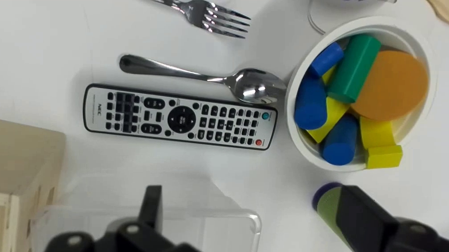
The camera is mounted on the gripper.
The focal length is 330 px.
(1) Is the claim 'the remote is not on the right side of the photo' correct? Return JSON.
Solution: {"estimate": "yes"}
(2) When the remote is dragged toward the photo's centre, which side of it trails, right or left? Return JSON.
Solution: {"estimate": "left"}
